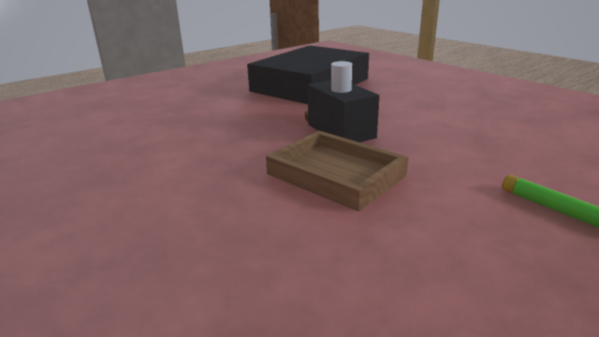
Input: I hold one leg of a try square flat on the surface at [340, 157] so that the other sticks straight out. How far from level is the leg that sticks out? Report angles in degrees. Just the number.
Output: 89
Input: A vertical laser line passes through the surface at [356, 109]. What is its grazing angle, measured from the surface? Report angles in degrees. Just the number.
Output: 0
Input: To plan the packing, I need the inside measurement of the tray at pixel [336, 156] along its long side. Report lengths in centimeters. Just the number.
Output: 9
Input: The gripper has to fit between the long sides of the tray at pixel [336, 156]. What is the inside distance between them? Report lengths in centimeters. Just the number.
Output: 6
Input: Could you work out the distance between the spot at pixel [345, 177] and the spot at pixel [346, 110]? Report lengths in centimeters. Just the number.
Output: 8
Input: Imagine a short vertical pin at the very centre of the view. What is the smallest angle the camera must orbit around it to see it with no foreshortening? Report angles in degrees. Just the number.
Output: 27
